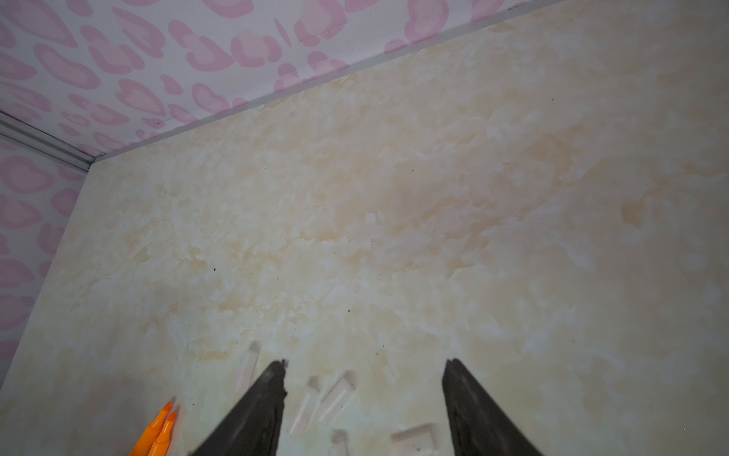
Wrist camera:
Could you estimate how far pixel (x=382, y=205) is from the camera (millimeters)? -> I'd estimate 283 millimeters.
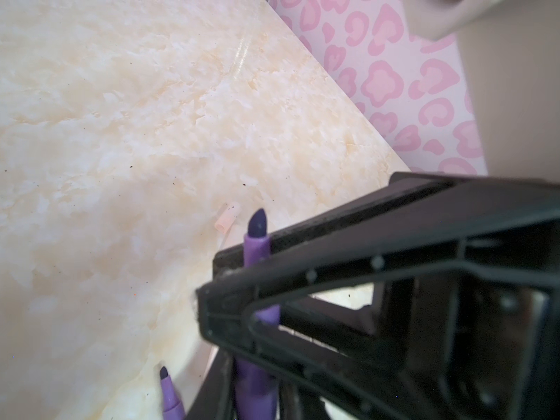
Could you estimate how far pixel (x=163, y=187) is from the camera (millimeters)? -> I'd estimate 247 millimeters.
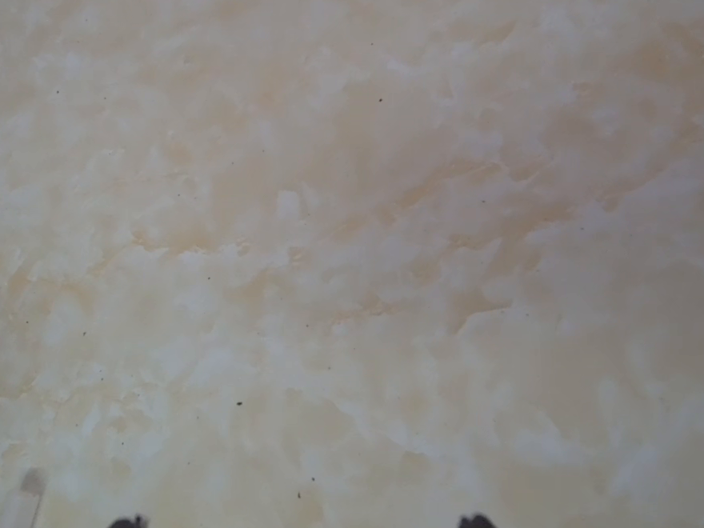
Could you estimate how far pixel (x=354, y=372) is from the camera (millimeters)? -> I'd estimate 242 millimeters.
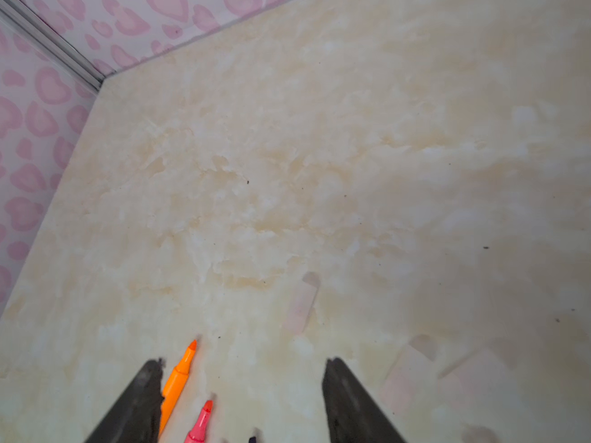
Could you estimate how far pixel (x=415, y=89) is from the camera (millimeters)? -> I'd estimate 278 millimeters.
